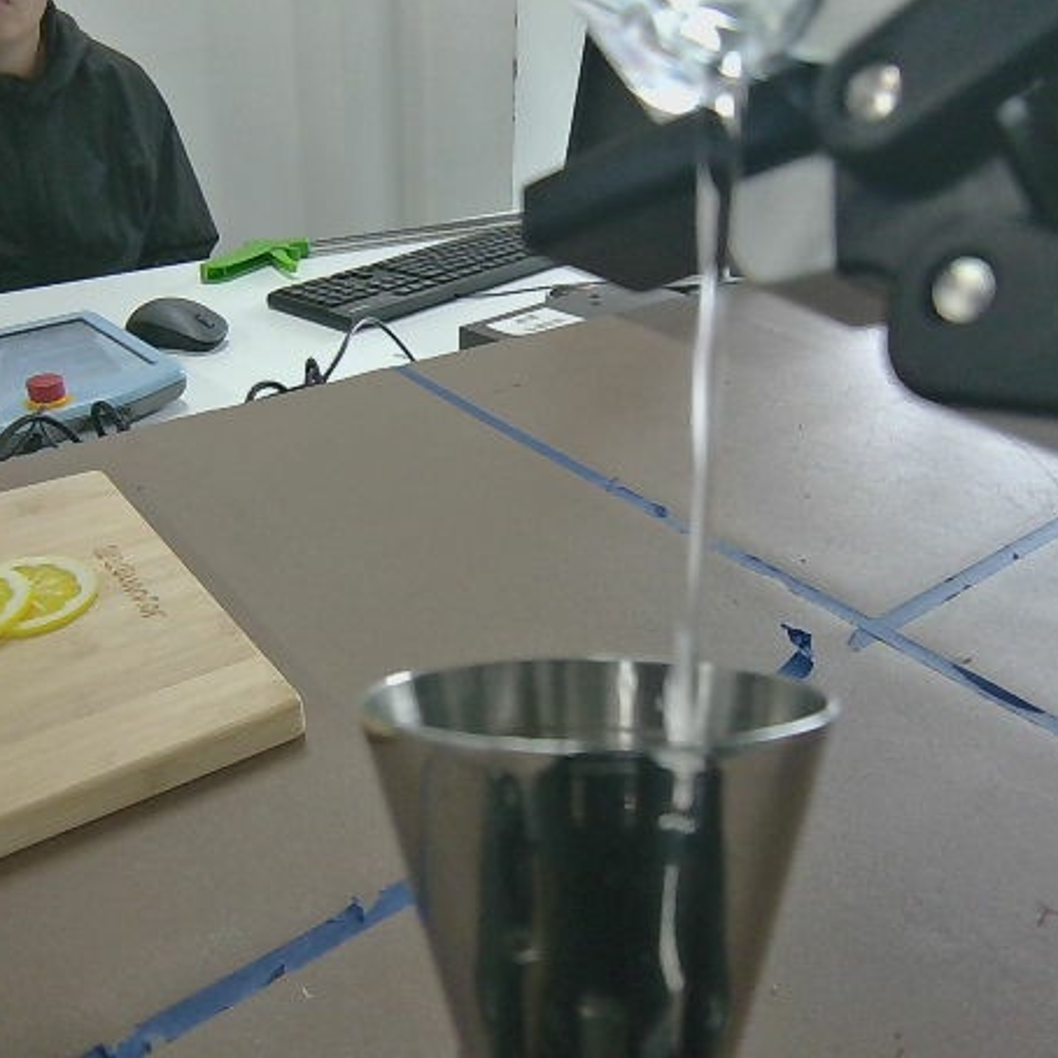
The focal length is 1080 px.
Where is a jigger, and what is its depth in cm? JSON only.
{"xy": [600, 861], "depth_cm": 11.1}
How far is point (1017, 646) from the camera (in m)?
0.472
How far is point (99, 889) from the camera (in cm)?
34.6
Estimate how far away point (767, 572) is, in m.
0.526
